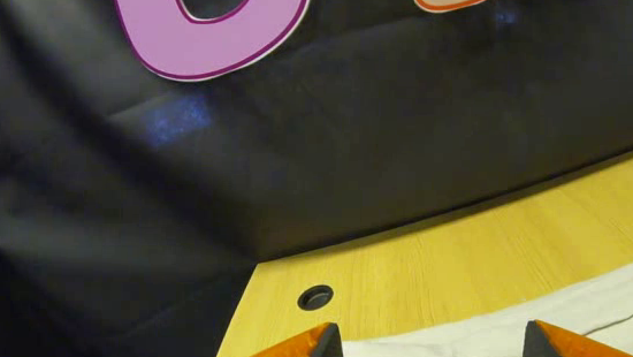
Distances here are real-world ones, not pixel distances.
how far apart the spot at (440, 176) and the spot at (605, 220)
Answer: Close to 244 mm.
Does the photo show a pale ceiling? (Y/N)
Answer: N
